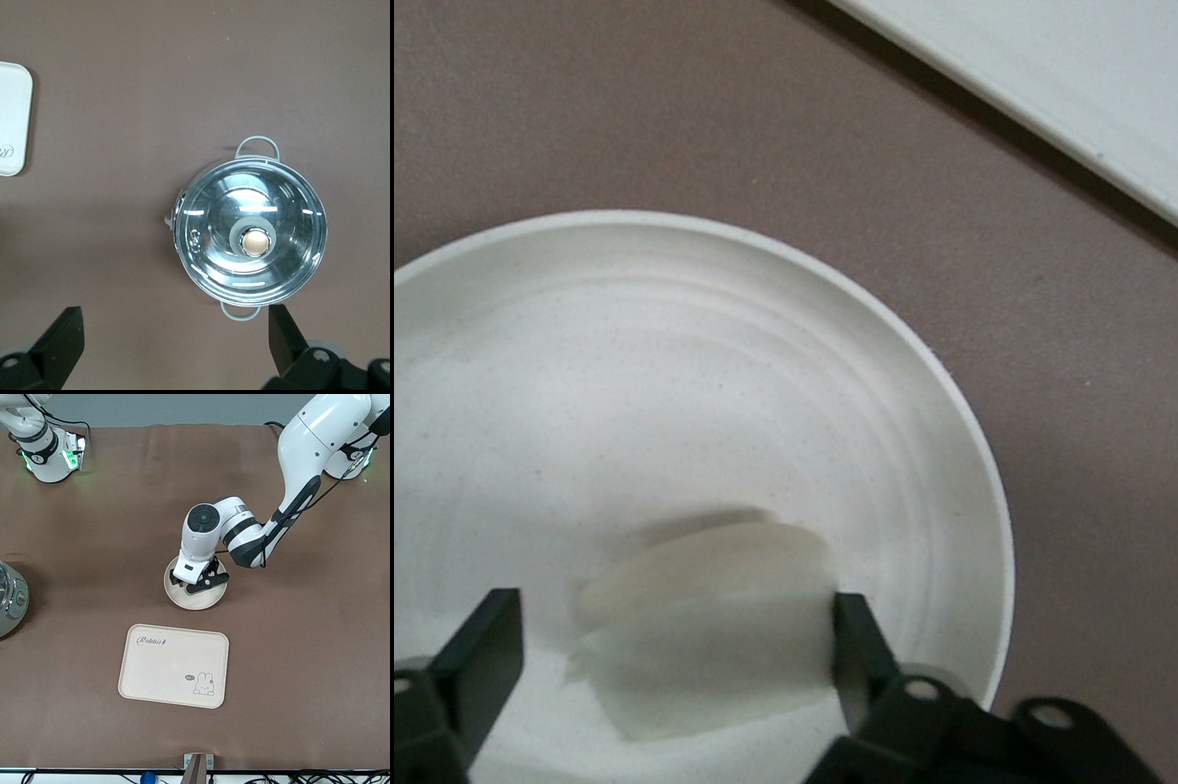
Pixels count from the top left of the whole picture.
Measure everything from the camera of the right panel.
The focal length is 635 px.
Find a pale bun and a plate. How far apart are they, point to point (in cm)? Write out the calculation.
Pale bun: at (701, 605), depth ≈ 14.1 cm
Plate: at (595, 374), depth ≈ 16.6 cm
Gap in the image plane ≈ 5.9 cm
Depth gap = 16.6 - 14.1 = 2.5 cm
Straight-line distance = sqrt(gap in the image plane^2 + depth gap^2) = sqrt(5.9^2 + 2.5^2) = 6.4 cm
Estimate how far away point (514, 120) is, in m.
0.157
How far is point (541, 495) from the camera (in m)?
0.171
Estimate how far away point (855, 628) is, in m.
0.133
